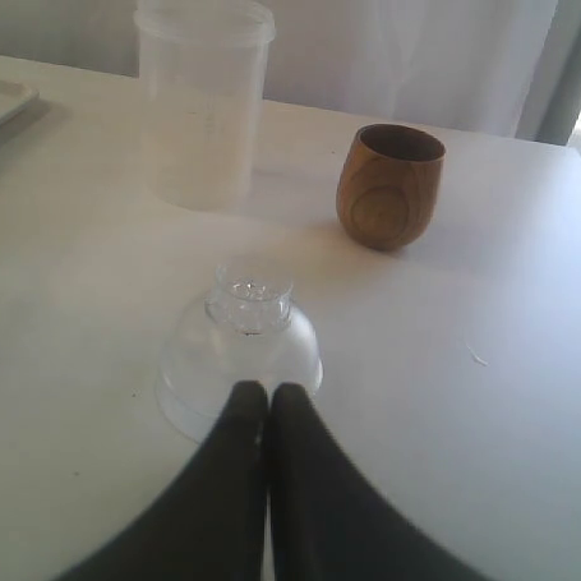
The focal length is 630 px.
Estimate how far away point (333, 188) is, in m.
0.570
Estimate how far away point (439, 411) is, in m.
0.350
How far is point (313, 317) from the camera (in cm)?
40.9
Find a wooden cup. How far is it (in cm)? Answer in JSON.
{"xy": [390, 175], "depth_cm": 44.0}
